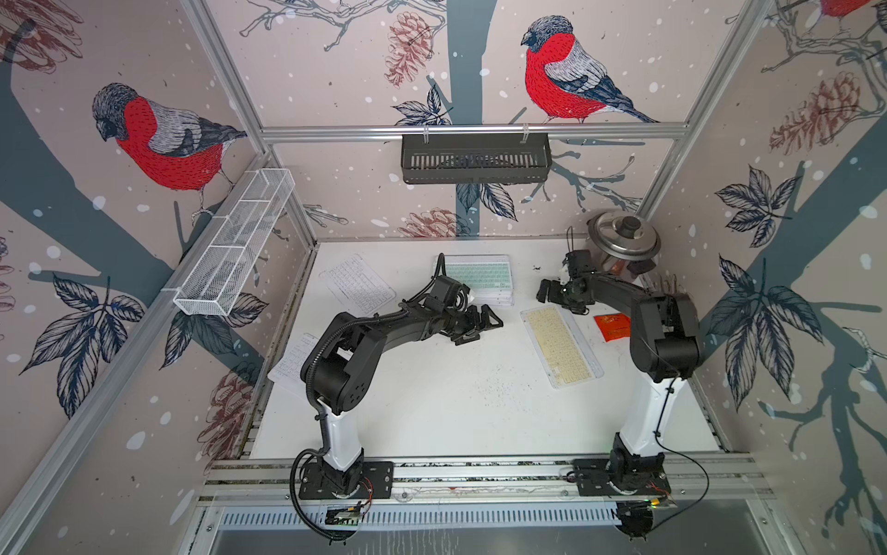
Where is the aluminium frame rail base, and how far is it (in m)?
(735, 479), 0.761 m
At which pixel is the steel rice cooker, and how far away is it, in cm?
(621, 237), 96.6 cm
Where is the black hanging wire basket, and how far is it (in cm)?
(456, 163), 106.7 cm
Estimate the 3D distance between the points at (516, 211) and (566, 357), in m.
0.531
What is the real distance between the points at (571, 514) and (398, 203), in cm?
98.7
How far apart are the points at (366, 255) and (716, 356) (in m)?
1.078
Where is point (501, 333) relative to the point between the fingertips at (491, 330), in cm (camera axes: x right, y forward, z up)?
3.7, 8.0, -2.3
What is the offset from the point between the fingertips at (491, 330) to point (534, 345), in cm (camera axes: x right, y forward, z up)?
13.0, 5.9, -5.4
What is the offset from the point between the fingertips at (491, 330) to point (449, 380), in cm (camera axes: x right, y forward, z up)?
-11.2, -0.7, -13.2
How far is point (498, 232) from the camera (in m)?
1.256
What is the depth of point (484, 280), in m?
1.079
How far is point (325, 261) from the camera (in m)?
1.182
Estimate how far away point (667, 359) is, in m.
0.540
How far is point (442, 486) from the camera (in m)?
0.746
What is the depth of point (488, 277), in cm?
107.9
